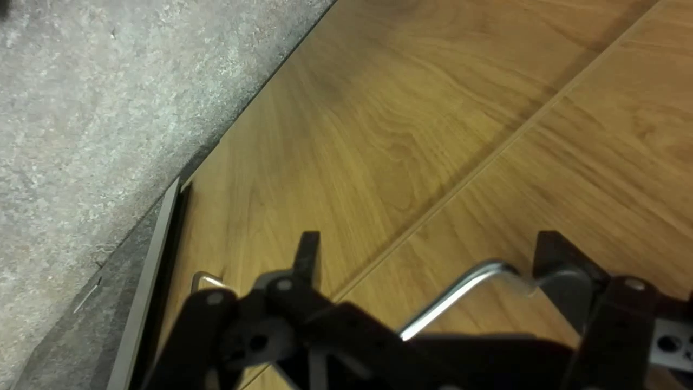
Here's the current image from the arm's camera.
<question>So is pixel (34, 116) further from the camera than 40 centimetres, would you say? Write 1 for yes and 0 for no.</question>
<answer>1</answer>
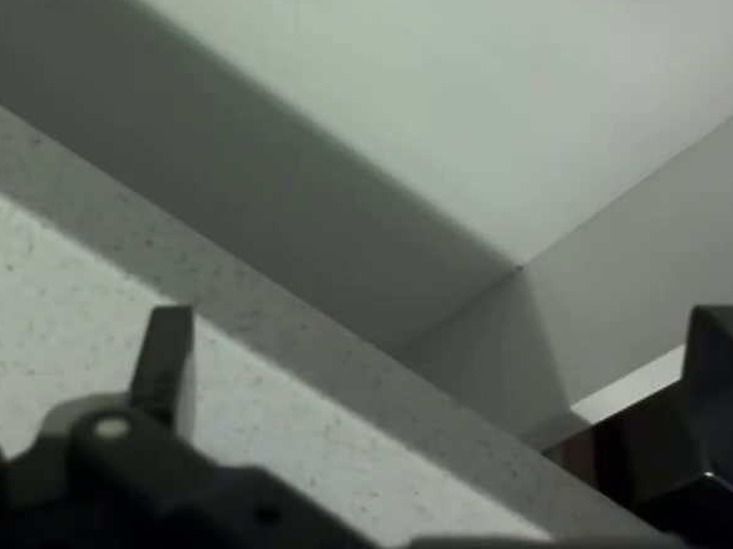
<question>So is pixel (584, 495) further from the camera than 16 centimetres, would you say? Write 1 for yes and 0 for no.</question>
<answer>1</answer>
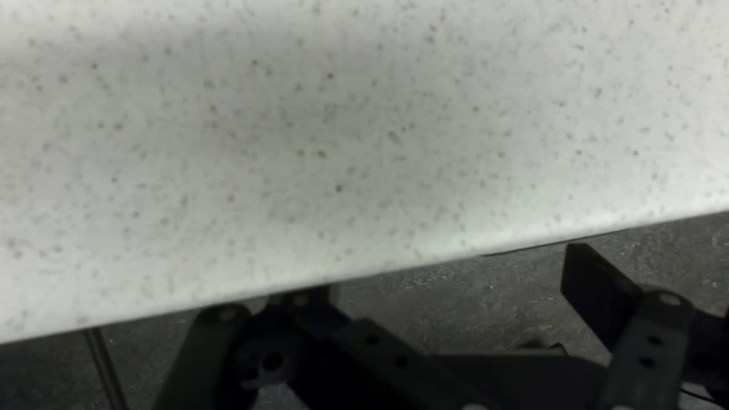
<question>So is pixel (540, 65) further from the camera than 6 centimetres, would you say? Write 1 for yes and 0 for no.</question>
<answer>1</answer>
